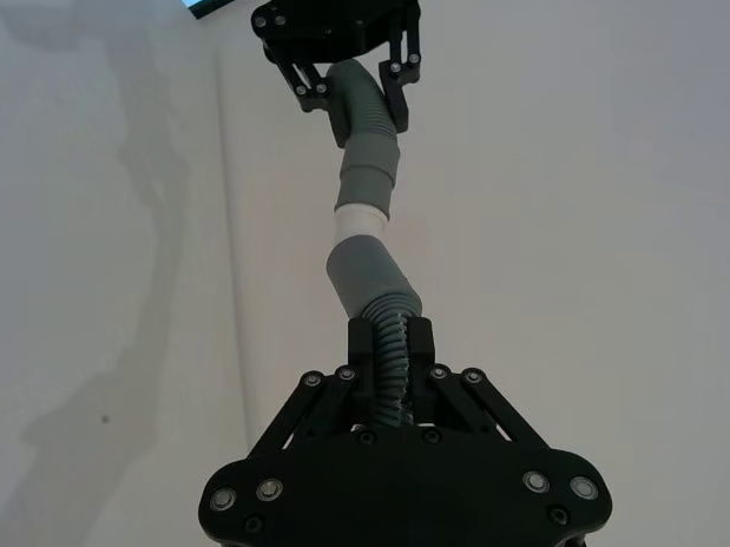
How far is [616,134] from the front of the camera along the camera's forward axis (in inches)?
18.74

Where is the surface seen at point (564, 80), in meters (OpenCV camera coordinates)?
(0.216, -0.209, 0.500)

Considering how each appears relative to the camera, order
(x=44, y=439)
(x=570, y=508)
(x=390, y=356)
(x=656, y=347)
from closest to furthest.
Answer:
1. (x=570, y=508)
2. (x=390, y=356)
3. (x=44, y=439)
4. (x=656, y=347)

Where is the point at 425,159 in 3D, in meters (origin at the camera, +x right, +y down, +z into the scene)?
(0.068, -0.129, 0.527)

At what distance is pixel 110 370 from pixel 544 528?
34.0 centimetres

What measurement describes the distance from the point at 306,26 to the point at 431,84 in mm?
356

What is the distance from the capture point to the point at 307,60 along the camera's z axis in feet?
0.757

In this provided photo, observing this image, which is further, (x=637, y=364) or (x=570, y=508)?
(x=637, y=364)

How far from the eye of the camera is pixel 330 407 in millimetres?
143

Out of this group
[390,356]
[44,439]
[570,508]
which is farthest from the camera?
[44,439]

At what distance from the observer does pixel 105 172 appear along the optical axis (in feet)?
1.252

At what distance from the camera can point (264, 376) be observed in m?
0.530

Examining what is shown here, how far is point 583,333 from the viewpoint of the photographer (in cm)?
45.5

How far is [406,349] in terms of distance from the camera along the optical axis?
16.7 cm

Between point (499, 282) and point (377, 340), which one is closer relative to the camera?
point (377, 340)

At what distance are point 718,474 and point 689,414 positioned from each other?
0.053 meters

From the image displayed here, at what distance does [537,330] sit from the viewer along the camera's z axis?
0.474 metres

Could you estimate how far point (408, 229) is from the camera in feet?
1.720

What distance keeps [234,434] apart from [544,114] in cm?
46.9

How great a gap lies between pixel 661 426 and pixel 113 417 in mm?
463

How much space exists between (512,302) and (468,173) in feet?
0.486

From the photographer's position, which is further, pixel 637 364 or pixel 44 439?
pixel 637 364

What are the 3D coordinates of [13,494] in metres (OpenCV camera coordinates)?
(-0.195, 0.123, 0.257)
